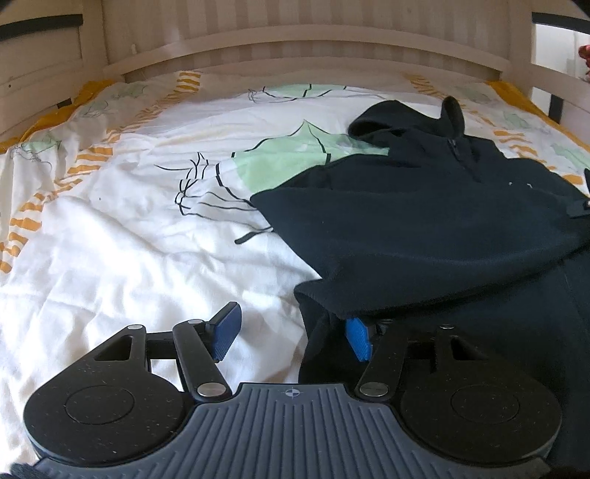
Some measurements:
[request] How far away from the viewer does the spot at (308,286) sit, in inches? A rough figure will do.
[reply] 5
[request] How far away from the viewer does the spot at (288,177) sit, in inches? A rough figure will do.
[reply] 11
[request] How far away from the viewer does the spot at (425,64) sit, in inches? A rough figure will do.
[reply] 33
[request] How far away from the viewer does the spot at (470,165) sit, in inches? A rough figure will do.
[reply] 11
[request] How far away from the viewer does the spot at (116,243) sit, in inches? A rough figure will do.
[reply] 8
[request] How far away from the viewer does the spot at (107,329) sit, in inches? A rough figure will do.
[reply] 5
